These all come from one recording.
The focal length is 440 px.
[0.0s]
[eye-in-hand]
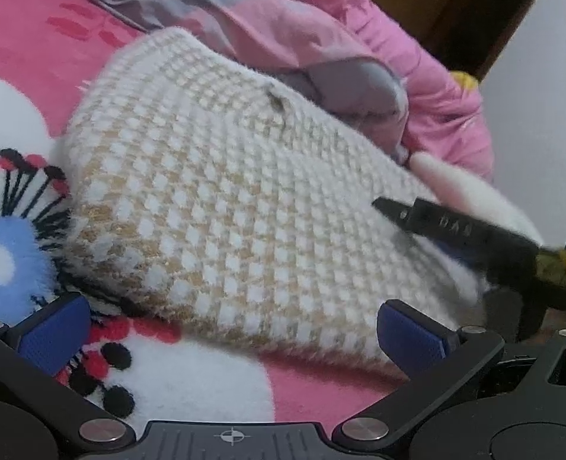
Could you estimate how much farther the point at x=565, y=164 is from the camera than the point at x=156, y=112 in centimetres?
The difference in camera distance, the point at x=565, y=164 minus the point at x=156, y=112, is 135.1 cm.
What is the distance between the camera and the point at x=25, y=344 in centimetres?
Measured from the camera, the point at x=25, y=344 is 9.3 cm away.
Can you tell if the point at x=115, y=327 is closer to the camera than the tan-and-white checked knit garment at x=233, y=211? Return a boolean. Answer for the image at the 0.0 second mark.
True
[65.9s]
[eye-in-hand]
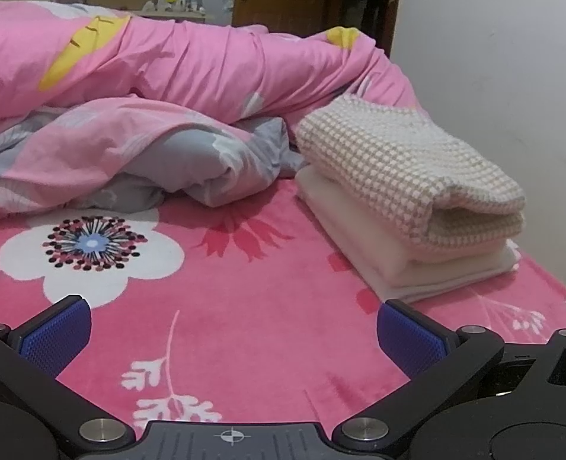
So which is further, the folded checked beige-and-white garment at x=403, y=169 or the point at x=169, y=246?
Between the folded checked beige-and-white garment at x=403, y=169 and the point at x=169, y=246, the one lying at greater depth is the point at x=169, y=246.
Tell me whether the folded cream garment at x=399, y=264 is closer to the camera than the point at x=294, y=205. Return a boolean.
True
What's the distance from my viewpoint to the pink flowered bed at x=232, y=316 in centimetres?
The camera sees the pink flowered bed at x=232, y=316 at a depth of 47.4 cm.
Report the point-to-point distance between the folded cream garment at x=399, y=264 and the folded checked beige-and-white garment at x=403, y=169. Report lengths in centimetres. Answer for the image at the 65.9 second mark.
The real-world distance between the folded cream garment at x=399, y=264 and the folded checked beige-and-white garment at x=403, y=169 is approximately 11.1 cm.
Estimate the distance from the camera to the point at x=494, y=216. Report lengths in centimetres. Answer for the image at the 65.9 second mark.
The photo places the point at x=494, y=216 at a depth of 53.3 cm.
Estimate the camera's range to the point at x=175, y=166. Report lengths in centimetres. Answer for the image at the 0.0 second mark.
In camera coordinates, the point at x=175, y=166 has a depth of 18.8 cm.
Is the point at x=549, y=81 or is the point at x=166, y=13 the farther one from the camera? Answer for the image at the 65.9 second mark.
Of the point at x=549, y=81 and the point at x=166, y=13, the one sitting further away is the point at x=166, y=13.
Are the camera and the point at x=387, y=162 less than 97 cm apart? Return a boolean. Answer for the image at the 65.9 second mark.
True
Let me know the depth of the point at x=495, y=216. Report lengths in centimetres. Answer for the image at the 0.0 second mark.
The point at x=495, y=216 sits 62.7 cm from the camera.
